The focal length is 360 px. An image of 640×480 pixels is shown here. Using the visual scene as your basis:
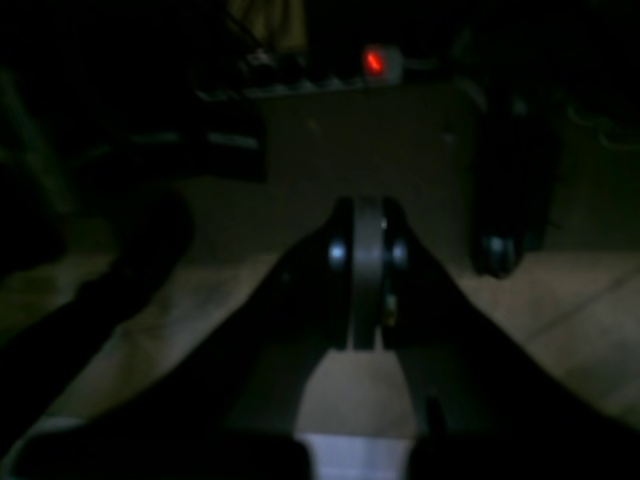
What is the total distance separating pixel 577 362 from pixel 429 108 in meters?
0.684

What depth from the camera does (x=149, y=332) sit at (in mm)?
1000

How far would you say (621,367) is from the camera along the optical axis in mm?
767

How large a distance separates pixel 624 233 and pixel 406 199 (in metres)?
0.430

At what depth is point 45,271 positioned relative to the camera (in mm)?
967

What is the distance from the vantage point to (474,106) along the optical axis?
598mm

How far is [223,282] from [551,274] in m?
0.727

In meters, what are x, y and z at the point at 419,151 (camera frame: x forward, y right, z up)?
(0.651, 0.182, 0.162)

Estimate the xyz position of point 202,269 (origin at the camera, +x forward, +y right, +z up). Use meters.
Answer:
(0.874, -0.269, -0.067)

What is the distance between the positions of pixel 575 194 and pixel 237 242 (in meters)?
0.690

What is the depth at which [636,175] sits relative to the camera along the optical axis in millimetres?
596

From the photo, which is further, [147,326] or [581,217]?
[147,326]

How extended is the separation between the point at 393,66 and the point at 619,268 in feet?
2.028

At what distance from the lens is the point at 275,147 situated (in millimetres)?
706

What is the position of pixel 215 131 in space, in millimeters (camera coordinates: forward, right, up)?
(668, -184, 193)

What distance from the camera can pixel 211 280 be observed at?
88.3 centimetres

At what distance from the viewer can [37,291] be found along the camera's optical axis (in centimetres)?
100.5

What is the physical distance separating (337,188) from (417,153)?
16.7 cm

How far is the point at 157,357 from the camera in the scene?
1.036 meters

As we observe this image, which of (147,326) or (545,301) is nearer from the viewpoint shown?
(545,301)

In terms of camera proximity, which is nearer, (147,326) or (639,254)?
(639,254)
